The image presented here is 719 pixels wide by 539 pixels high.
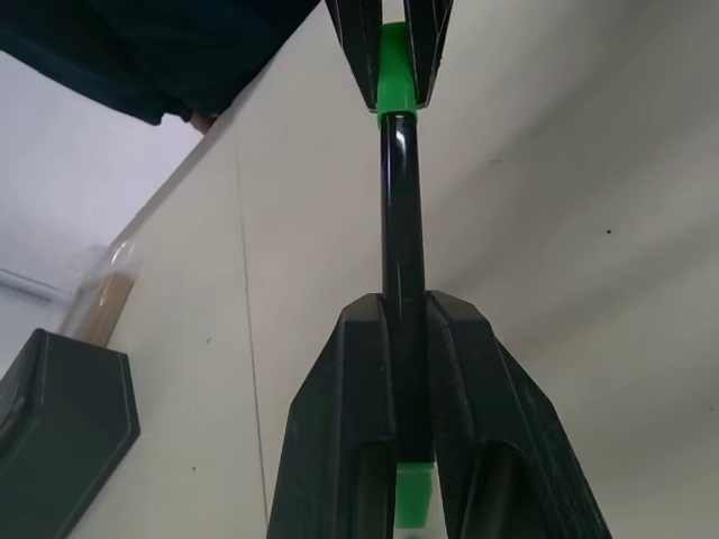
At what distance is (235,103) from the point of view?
651 millimetres

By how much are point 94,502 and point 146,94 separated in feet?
1.784

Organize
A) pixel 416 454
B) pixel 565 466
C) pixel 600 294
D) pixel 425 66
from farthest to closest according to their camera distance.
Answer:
pixel 600 294
pixel 425 66
pixel 416 454
pixel 565 466

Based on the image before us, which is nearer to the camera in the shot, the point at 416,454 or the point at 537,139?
the point at 416,454

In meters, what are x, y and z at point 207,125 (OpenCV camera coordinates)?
(-0.250, -0.241, 0.722)

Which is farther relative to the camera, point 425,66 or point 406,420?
point 425,66

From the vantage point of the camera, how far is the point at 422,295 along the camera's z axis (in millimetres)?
92

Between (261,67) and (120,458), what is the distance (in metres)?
0.521

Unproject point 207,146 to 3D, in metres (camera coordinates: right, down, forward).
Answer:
(-0.226, -0.186, 0.653)

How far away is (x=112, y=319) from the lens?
20.54 inches

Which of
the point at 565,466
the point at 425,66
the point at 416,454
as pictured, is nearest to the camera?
the point at 565,466

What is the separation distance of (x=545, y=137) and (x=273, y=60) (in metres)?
0.499

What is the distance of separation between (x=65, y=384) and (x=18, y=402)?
3.9cm

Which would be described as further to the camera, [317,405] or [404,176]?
[404,176]

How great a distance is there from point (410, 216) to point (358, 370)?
0.044 metres

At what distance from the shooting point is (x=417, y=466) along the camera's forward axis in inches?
3.18

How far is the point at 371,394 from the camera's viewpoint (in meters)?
0.064

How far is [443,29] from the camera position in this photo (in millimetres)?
108

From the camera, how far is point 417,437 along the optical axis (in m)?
0.081

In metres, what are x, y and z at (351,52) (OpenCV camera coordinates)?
(-0.002, -0.054, 0.108)

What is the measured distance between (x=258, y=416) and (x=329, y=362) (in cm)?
22.3

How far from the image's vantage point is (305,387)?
2.73 inches

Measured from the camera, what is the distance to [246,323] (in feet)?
1.112
